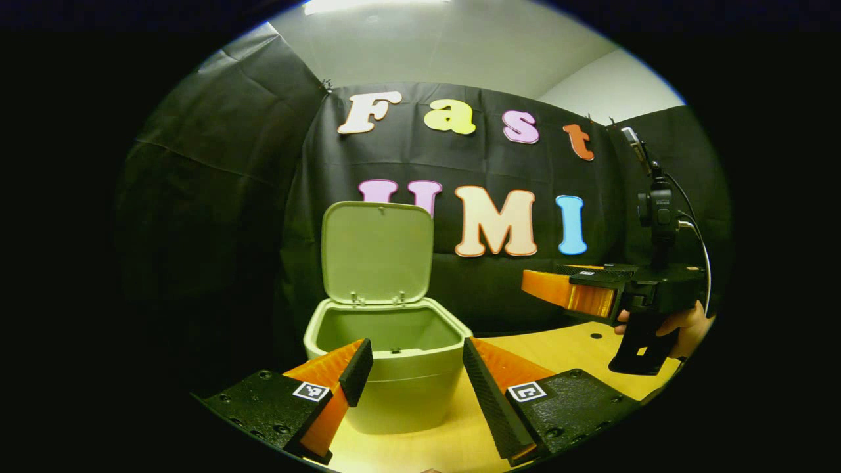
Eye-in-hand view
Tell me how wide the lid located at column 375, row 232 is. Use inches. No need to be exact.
8 in

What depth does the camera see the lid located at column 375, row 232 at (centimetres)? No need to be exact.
34 cm

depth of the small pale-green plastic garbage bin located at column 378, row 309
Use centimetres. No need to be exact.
34 cm

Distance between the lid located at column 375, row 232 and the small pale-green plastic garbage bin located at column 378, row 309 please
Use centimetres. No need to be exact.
16 cm

